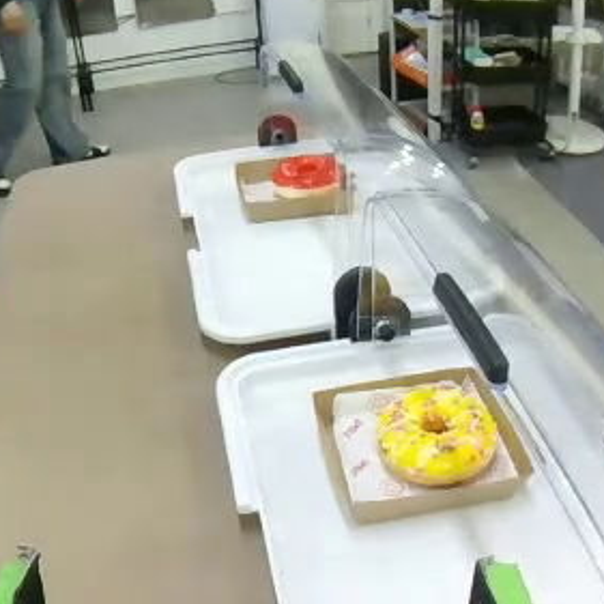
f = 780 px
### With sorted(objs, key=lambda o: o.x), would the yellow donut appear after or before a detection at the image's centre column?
After.

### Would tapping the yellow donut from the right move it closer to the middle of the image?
Yes.

